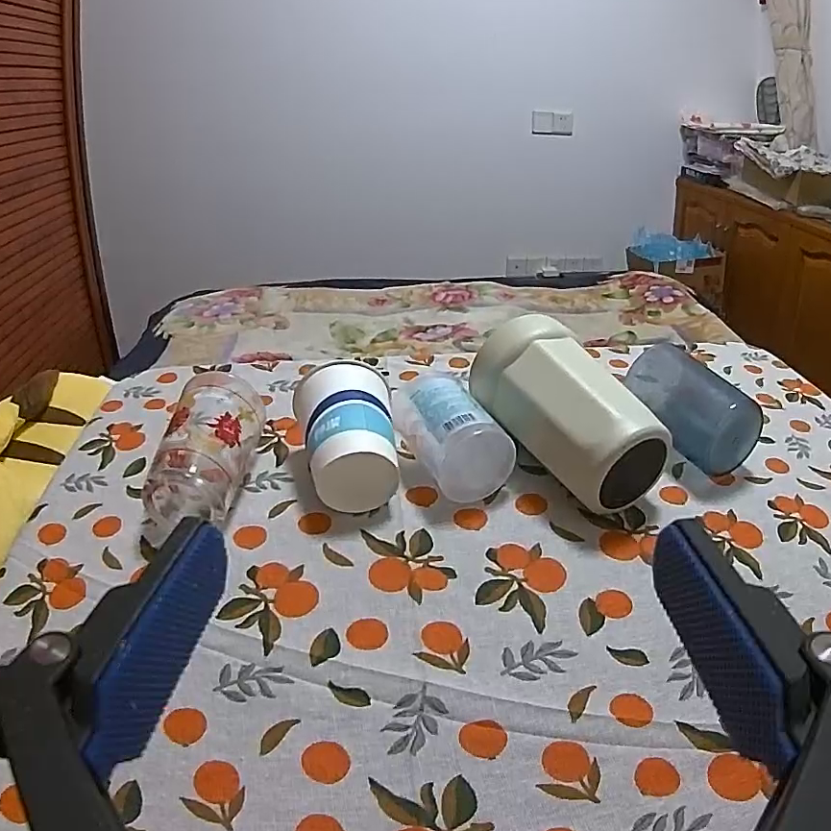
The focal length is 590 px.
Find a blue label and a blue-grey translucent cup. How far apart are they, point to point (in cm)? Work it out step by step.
Blue label: pixel (353, 416), depth ≈ 35.9 cm
Blue-grey translucent cup: pixel (716, 425), depth ≈ 37.5 cm
Offset in the image plane ≈ 24.3 cm
Depth offset = 37.5 - 35.9 = 1.6 cm
Total distance = sqrt(offset in the image plane^2 + depth offset^2) = sqrt(24.3^2 + 1.6^2) = 24.4 cm
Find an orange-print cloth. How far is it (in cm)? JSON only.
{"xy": [433, 716], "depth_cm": 23.1}
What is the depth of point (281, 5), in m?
1.880
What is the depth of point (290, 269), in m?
2.333
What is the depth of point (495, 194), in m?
2.330
